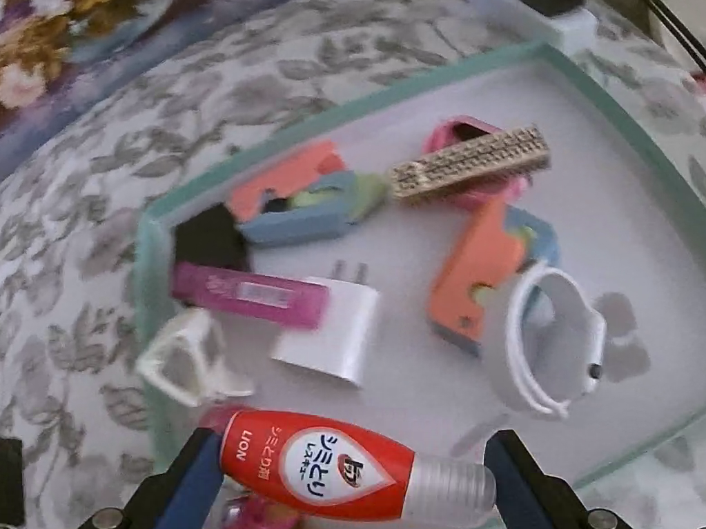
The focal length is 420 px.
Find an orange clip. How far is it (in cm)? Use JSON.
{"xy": [294, 174], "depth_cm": 22.9}
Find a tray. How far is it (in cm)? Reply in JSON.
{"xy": [635, 233], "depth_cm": 18.0}
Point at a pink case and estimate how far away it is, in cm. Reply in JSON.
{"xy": [508, 189], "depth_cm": 19.2}
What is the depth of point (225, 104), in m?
0.313
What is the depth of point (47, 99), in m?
0.383
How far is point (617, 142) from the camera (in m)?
0.194
